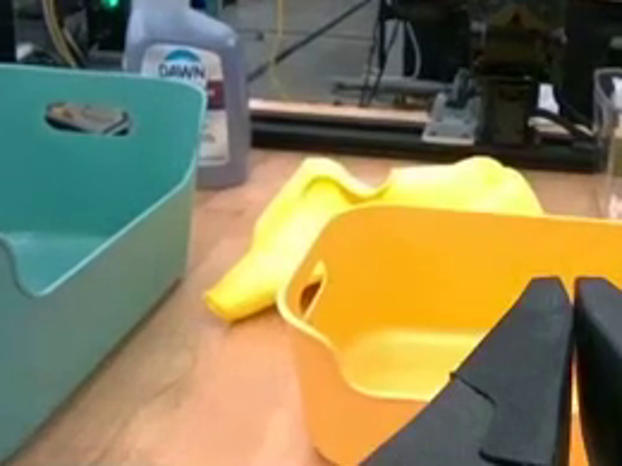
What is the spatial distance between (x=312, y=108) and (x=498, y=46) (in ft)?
0.916

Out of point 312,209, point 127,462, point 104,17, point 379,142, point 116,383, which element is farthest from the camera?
point 104,17

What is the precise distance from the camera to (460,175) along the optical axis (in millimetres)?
534

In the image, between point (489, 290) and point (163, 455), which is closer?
point (163, 455)

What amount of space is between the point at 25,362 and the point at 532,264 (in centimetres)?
24.8

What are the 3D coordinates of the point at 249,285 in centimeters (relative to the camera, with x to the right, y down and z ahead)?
(-3.3, 3.0, 47.6)

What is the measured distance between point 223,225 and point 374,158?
209 millimetres

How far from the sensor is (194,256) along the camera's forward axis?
575mm

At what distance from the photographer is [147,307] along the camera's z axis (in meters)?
0.481

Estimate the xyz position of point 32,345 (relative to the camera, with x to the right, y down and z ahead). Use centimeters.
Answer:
(-11.2, 4.6, 36.1)

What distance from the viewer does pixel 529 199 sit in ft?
1.770

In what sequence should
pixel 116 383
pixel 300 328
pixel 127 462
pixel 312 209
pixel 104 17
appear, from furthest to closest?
pixel 104 17 > pixel 312 209 > pixel 116 383 > pixel 127 462 > pixel 300 328

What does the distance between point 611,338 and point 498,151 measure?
68.9 cm

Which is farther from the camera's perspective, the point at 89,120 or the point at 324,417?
the point at 89,120

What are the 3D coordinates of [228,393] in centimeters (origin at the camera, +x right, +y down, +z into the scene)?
(-3.9, 8.1, 41.8)

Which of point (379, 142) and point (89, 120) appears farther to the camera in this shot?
point (379, 142)

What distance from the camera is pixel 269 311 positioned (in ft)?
1.611

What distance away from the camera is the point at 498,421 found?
0.215 feet

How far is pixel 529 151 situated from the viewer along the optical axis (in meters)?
0.745

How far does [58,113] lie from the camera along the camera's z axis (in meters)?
0.560

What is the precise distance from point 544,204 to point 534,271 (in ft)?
0.825

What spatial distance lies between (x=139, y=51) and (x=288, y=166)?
176 mm

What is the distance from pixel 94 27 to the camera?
4.470 metres
